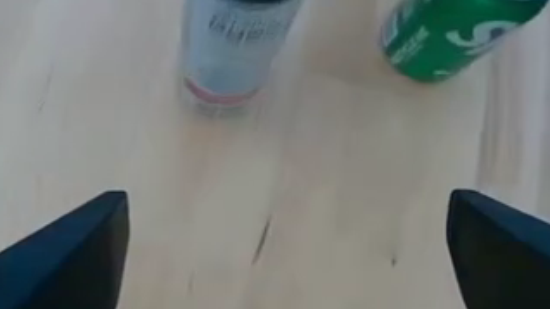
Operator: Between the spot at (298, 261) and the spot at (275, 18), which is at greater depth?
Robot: The spot at (298, 261).
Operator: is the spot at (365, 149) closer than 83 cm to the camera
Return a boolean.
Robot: True
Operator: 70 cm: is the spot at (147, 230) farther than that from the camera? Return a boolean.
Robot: False
